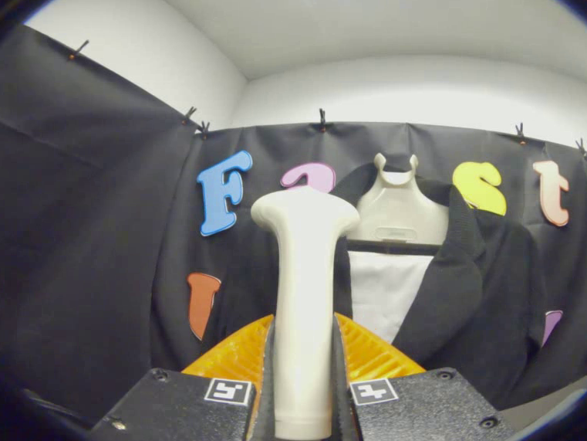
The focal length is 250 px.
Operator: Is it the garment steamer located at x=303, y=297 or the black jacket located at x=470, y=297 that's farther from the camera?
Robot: black jacket
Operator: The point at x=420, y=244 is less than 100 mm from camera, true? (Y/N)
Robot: N
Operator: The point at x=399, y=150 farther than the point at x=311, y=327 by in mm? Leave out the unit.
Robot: 686
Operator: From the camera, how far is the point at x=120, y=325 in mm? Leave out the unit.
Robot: 638
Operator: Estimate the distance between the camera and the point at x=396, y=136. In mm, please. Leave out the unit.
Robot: 822
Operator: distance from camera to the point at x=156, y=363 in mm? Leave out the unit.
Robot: 710
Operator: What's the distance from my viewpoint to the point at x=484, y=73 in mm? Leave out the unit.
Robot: 1000
